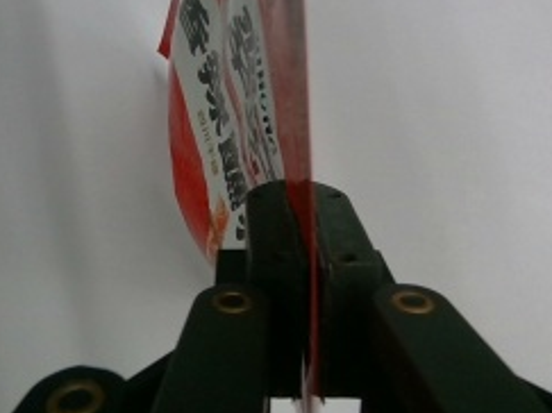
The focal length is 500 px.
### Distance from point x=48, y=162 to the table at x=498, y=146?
about 27.9 cm

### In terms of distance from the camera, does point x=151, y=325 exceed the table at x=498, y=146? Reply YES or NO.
NO

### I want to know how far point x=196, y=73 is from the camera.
about 17.4 cm

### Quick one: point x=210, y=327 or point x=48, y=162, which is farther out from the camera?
point x=48, y=162

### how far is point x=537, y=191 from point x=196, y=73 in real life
about 25.9 cm

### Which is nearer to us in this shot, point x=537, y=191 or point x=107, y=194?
point x=107, y=194

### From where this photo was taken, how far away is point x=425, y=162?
about 31.6 cm

